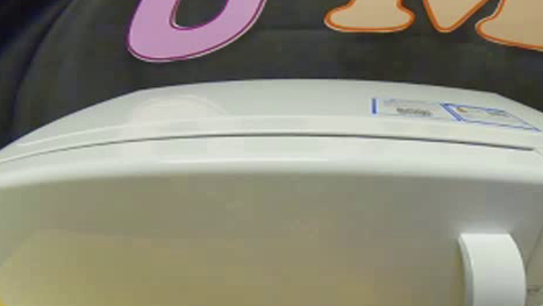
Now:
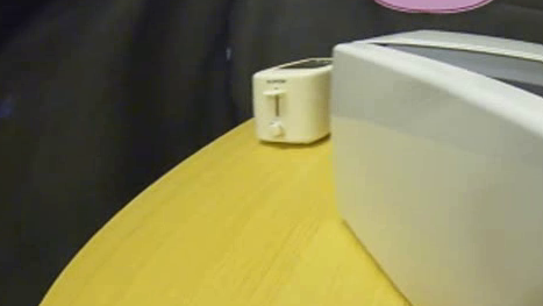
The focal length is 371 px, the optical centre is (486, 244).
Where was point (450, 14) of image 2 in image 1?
[203, 57]
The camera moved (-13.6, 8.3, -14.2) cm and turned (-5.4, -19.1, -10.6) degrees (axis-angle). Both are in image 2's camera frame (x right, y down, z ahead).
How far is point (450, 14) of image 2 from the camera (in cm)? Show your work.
Same point in image 1: (203, 57)
Lens distortion: too large to triangulate
Depth: about 55.3 cm
